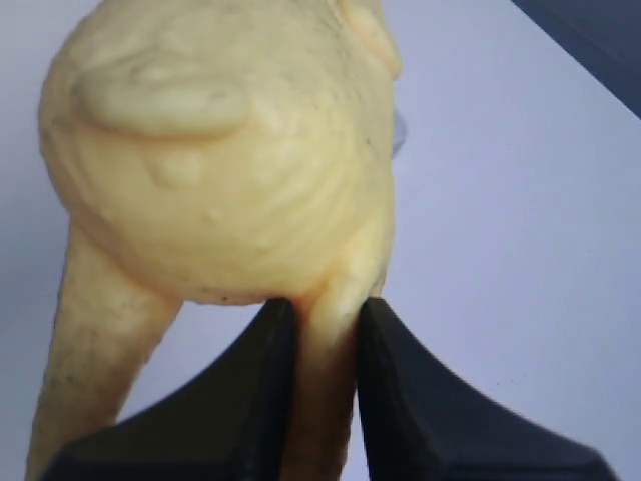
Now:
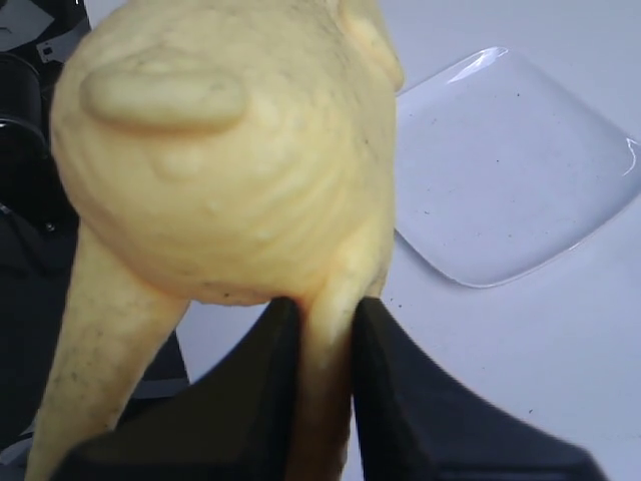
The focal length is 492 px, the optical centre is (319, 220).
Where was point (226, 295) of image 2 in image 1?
moved
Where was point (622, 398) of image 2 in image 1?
hidden
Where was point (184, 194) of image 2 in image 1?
moved
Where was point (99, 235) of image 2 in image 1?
moved
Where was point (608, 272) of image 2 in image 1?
hidden
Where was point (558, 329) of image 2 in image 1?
hidden
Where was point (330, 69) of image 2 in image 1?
moved
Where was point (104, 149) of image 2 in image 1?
moved
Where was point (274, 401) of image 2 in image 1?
on the gripper
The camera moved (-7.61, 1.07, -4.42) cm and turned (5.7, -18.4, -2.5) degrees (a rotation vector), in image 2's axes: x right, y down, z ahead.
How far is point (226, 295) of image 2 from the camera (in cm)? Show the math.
In image 1: it moved, so can't triangulate
Depth by eye: about 11.1 cm
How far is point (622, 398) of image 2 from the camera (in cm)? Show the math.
In image 1: hidden, so can't triangulate
Depth by eye: about 38.7 cm
